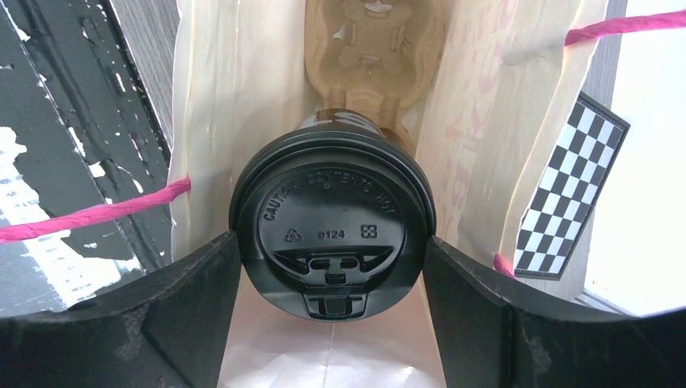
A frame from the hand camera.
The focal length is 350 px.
Query: Tell me the distance from the camera to point 659,93. In cm, please. No need to be exact.
Result: About 57 centimetres.
Query: Is it point 21,22 or point 118,309 that's farther from the camera?
Result: Point 21,22.
Query: From this vantage point, how far off is point 656,118, in cm? No need to be exact.
Result: About 59 centimetres.
Query: Could you work out the distance between point 118,309 and point 21,22, in cm? No need to be exact.
Result: About 30 centimetres.
Query: If I'm looking through this camera, how far away is point 323,204, in cm? No need to be exact.
Result: About 13 centimetres.
Query: More than 70 centimetres between the camera and point 107,276? Yes or no?
Result: No.
Query: Depth reading at point 310,170, in cm? No need to be exact.
Result: About 13 centimetres.
